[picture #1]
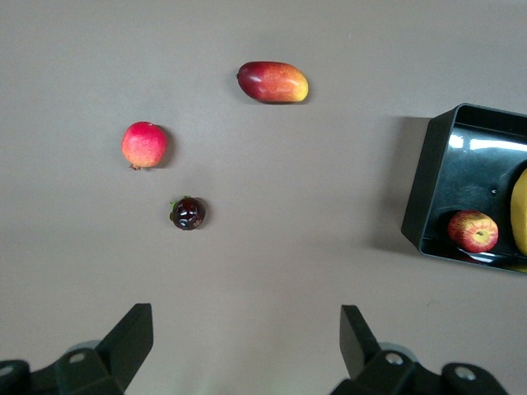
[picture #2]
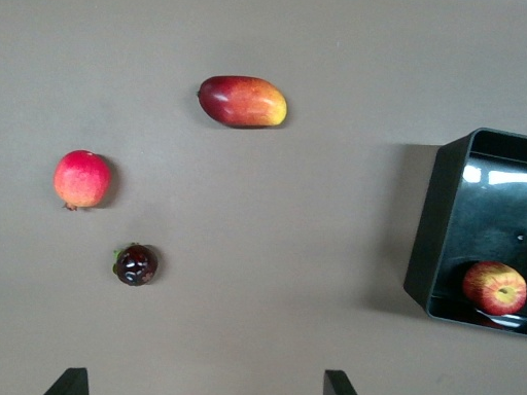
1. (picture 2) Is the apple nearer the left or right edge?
Right.
